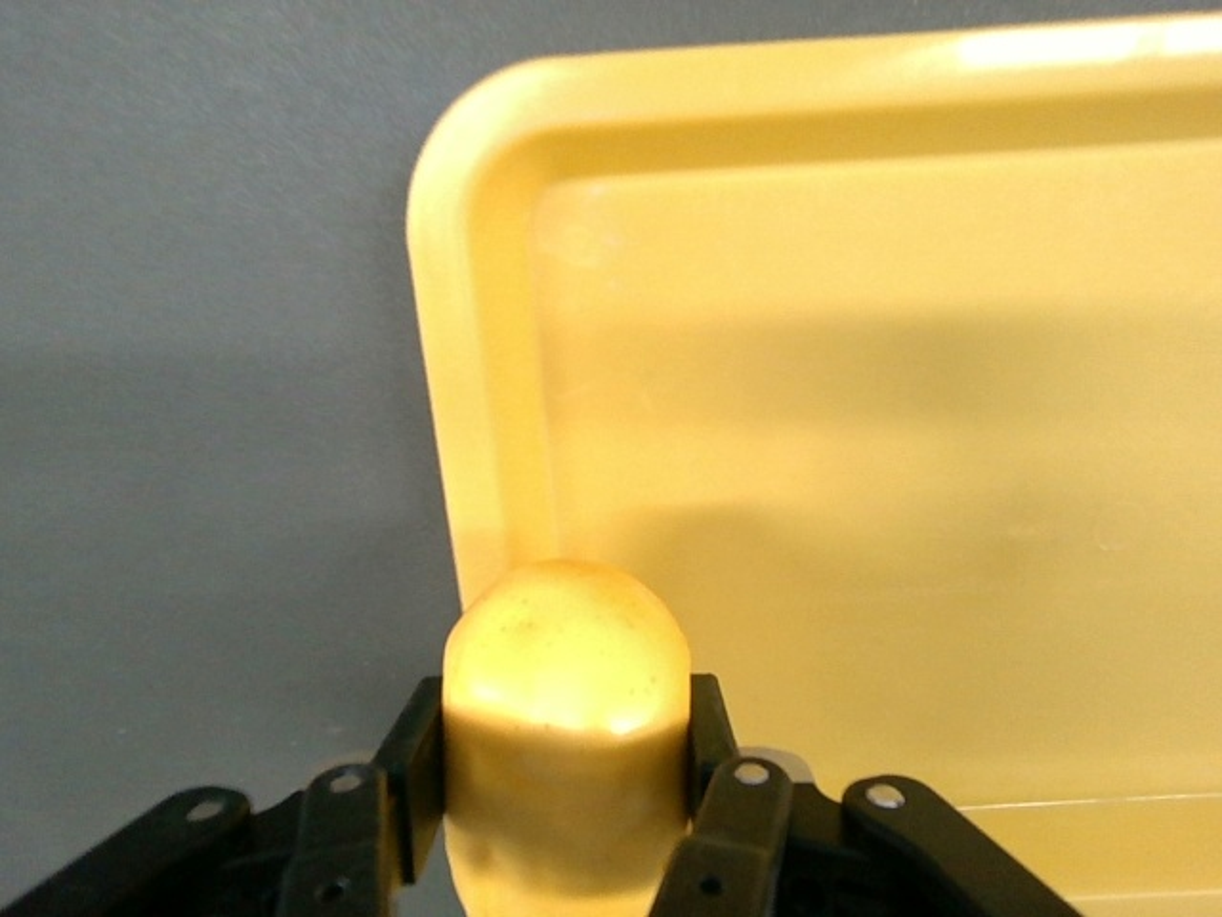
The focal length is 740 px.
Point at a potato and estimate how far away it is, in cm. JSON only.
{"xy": [568, 698], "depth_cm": 13.1}
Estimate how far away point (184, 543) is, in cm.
22.3
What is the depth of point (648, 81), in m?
0.163
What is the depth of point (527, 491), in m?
0.201
